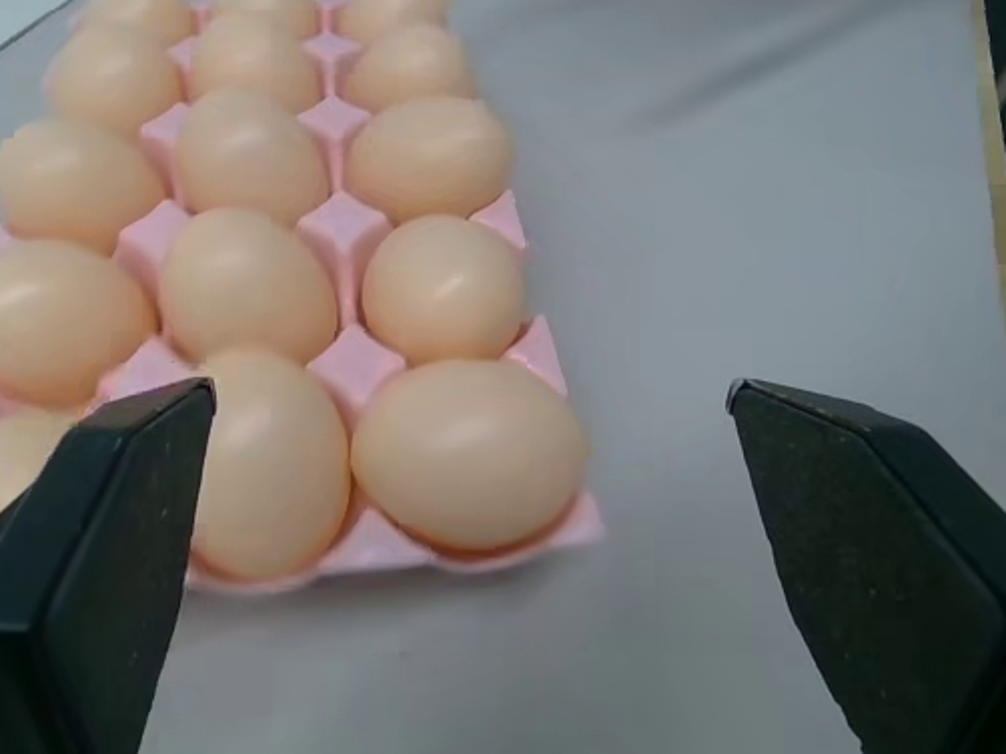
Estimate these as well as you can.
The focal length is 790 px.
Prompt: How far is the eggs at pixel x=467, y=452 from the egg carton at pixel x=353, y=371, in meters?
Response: 0.036 m

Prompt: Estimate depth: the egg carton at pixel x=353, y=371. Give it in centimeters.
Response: 17.4 cm

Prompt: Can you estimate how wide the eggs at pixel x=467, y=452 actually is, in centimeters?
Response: 4.8 cm

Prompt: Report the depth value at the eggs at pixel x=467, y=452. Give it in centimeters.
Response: 15.0 cm

